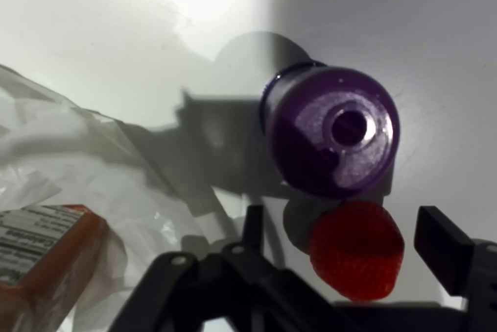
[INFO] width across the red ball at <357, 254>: 4.3 cm
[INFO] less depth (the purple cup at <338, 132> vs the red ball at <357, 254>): the purple cup
